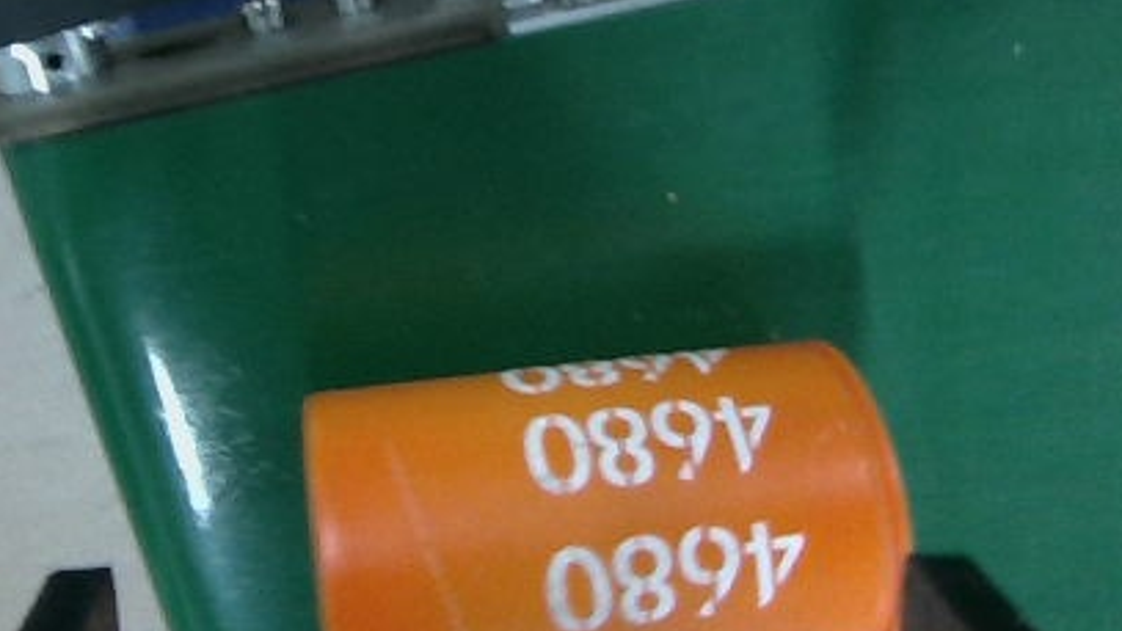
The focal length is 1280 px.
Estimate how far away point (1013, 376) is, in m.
0.215
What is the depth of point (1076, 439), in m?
0.219
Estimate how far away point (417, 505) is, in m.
0.179
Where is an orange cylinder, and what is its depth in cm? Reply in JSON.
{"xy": [577, 527], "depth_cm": 17.9}
